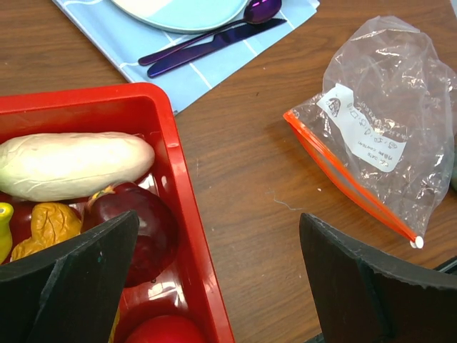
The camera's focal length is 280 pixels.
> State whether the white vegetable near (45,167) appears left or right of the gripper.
Left
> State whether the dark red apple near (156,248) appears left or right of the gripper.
Left
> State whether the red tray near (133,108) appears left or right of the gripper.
Left
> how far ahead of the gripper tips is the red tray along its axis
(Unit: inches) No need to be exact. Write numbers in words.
Five inches
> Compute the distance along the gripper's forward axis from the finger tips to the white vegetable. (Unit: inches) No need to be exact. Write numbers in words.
Three inches
